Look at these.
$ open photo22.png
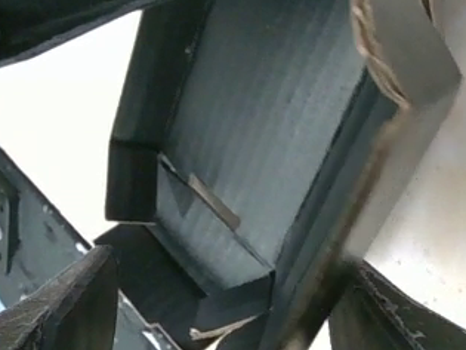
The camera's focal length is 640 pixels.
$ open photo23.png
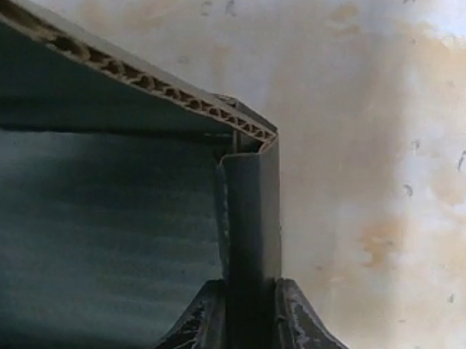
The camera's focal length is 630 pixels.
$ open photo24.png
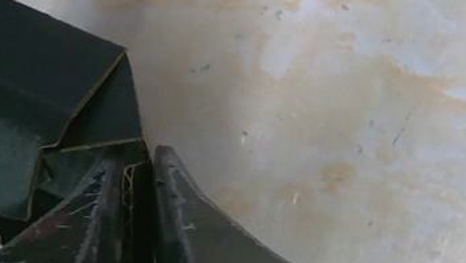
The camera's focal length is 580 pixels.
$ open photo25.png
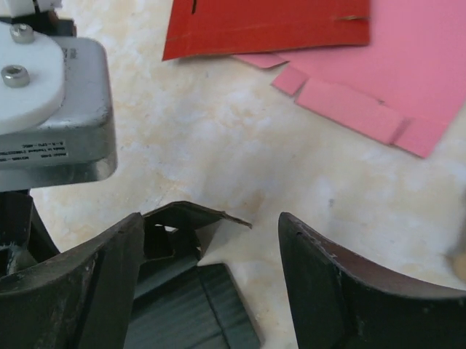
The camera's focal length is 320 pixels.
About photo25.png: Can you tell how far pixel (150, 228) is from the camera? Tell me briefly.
It's about 19.3 cm away.
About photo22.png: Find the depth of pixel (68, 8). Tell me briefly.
Estimated at 21.3 cm.
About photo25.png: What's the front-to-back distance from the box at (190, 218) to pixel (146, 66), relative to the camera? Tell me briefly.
Depth difference is 11.0 cm.
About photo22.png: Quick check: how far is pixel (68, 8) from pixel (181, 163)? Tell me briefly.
Estimated: 8.3 cm.
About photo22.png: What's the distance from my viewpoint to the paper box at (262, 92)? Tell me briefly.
About 23.1 cm from the camera.
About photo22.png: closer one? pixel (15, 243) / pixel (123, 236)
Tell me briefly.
Pixel (123, 236), it seems.
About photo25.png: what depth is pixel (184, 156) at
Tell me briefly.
Roughly 27.3 cm from the viewpoint.
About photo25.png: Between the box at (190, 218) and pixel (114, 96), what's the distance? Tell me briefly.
18.2 cm or so.
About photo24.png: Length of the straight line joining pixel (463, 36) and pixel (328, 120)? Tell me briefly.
It's about 6.5 cm.
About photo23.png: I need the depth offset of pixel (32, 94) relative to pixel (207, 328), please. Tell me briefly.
Looks like 2.4 cm.
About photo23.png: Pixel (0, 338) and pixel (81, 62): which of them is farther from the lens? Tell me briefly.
That would be pixel (0, 338).
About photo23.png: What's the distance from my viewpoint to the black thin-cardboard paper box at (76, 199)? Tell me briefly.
Somewhere near 16.0 cm.
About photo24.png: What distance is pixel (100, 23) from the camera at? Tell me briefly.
I'd estimate 26.6 cm.
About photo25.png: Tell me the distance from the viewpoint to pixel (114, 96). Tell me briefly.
Approximately 31.5 cm.
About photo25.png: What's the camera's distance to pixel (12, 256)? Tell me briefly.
It's roughly 10.3 cm from the lens.
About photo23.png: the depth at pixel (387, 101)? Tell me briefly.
It's about 15.8 cm away.
